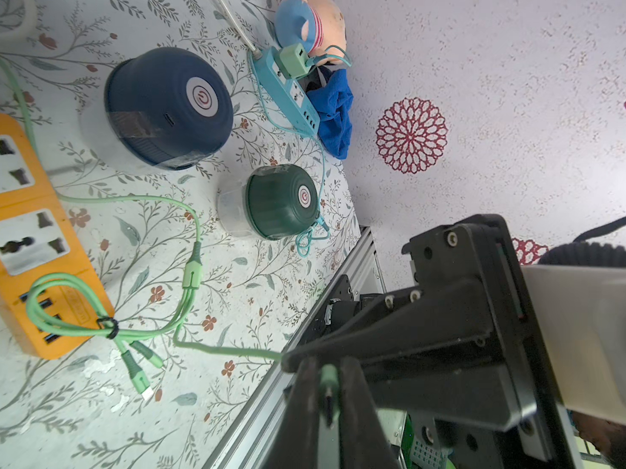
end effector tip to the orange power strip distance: 233 millimetres
